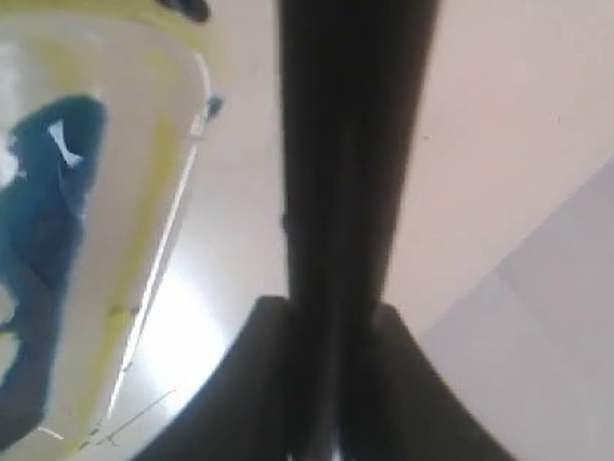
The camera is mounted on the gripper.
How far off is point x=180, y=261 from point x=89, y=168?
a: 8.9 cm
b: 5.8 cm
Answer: b
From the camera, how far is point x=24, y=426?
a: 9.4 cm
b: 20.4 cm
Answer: b
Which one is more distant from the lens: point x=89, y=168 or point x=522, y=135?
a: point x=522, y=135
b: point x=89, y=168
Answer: a
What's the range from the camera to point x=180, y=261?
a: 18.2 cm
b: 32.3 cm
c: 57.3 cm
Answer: a
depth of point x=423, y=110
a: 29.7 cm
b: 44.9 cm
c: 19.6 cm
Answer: c
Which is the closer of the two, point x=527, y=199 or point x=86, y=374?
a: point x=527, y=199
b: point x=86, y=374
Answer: b
